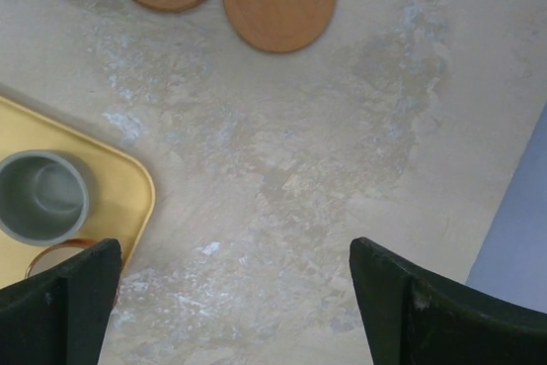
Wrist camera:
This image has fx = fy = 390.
If the grey cup were shoved to the right across the picture, would it head toward the edge or the middle?
The middle.
Is the statement 'the grey cup is to the left of the gripper, as the camera sees it' true or false?
True.
